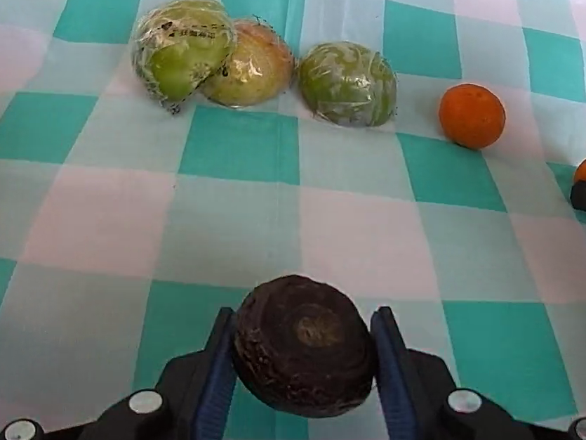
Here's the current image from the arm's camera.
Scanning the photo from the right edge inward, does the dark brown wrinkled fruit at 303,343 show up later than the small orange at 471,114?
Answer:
yes
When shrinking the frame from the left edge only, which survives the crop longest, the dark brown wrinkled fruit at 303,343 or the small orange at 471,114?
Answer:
the small orange
